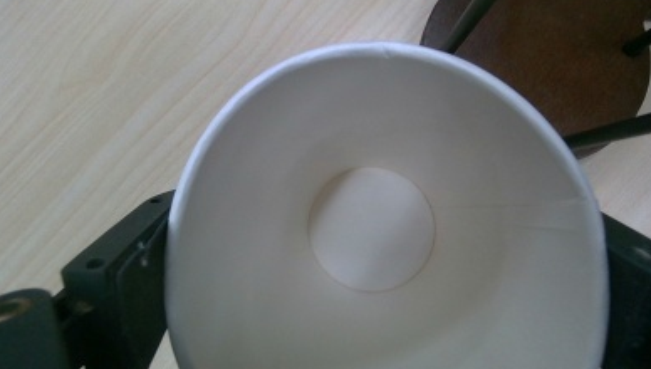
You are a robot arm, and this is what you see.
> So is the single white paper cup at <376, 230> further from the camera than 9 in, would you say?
no
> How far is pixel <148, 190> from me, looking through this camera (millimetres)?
184 mm
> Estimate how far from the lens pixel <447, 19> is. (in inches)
6.9 in
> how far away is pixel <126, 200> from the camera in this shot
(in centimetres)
18.4 cm
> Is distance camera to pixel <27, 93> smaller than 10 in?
yes
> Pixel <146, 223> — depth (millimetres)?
71 mm
